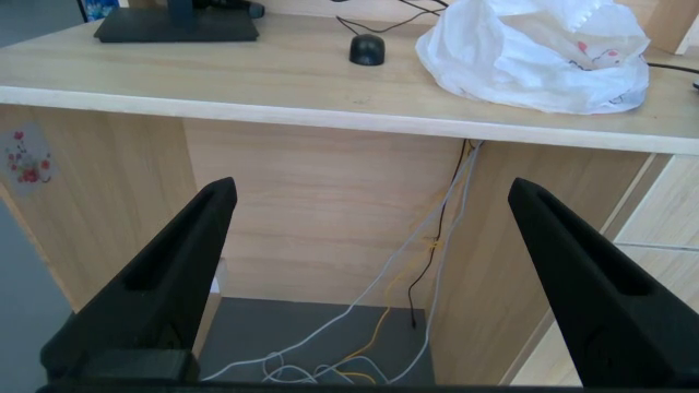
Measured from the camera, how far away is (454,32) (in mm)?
448

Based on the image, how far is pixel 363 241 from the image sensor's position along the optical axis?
45.18 inches

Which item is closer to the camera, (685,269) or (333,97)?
(333,97)

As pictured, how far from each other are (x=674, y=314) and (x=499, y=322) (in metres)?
0.765

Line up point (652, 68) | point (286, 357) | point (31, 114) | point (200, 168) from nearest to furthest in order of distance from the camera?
point (31, 114)
point (652, 68)
point (200, 168)
point (286, 357)

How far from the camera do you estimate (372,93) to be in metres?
0.422

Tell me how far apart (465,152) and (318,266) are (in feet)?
2.027

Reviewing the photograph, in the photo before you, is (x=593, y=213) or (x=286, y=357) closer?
(x=593, y=213)

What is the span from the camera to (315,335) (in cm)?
124.2

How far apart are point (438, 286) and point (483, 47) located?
91.9cm

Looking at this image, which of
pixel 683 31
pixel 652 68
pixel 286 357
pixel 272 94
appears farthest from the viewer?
pixel 286 357

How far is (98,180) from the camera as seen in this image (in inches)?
25.48

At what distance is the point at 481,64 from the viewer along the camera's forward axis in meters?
0.375

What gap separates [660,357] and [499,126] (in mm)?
333

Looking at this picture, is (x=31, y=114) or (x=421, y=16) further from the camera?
(x=421, y=16)

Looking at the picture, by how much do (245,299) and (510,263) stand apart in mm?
961

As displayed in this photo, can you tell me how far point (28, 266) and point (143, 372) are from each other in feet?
5.654

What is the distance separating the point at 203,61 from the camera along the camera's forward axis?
48.5 cm

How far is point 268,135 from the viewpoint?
3.066 ft

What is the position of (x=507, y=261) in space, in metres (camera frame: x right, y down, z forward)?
(0.337, 0.117, 0.737)

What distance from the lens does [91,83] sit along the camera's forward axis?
1.276ft

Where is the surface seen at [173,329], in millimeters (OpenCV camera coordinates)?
(-40, 29, 84)

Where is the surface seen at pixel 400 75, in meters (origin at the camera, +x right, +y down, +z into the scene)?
(0.076, -0.178, 0.489)
